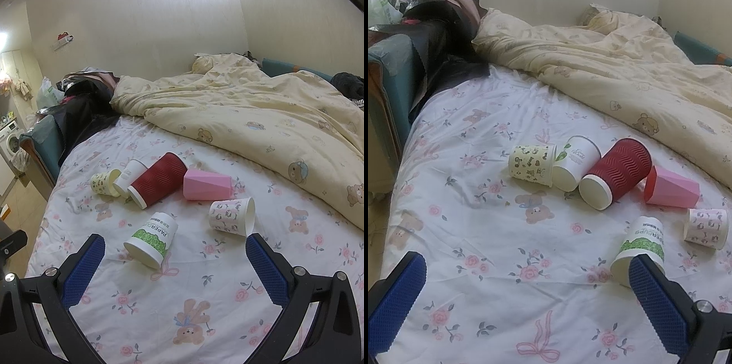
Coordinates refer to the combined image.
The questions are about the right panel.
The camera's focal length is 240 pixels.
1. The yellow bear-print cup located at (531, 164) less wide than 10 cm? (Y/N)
Y
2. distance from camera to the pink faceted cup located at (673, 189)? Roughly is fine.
35 cm
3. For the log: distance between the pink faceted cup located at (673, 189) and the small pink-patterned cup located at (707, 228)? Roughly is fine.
9 cm
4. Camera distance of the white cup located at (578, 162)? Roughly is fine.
37 cm
